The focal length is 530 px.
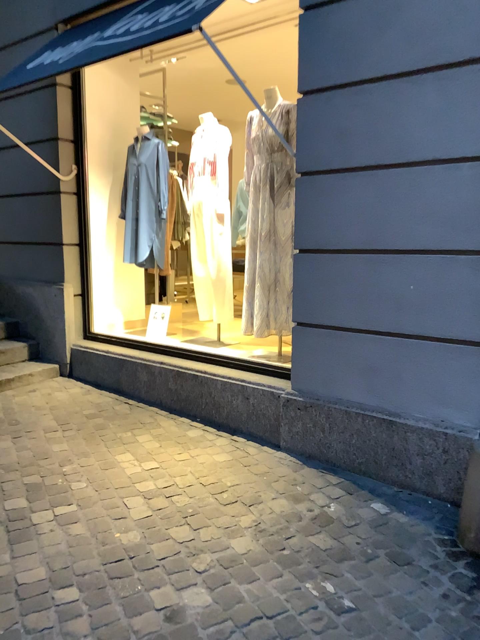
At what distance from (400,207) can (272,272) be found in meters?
1.16

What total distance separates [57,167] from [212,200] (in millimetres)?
1282

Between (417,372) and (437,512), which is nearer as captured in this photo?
(437,512)

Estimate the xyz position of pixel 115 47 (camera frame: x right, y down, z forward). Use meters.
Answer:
(-0.67, -1.44, 2.89)

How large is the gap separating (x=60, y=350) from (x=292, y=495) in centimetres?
262

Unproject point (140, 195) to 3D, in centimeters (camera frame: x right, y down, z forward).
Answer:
(-80, -96, 432)

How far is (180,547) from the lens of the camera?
6.86 feet

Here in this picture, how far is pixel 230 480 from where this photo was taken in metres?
2.65

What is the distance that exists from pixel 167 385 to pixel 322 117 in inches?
78.4

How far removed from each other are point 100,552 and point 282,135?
2637mm

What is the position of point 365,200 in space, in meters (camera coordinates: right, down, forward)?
(0.63, -0.56, 2.65)

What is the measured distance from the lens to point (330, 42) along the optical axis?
2.65m

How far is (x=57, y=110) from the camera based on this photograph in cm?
420

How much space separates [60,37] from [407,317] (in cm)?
319

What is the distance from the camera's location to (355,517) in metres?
2.34

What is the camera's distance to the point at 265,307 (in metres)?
3.58

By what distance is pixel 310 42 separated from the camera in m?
2.70

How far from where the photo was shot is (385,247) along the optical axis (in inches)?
103

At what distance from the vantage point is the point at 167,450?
9.78ft

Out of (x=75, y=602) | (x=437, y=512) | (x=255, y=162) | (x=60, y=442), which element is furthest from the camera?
(x=255, y=162)

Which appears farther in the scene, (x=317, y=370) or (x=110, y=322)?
(x=110, y=322)

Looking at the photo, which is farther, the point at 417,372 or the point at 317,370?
the point at 317,370

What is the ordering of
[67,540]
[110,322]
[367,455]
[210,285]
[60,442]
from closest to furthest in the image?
[67,540] → [367,455] → [60,442] → [210,285] → [110,322]
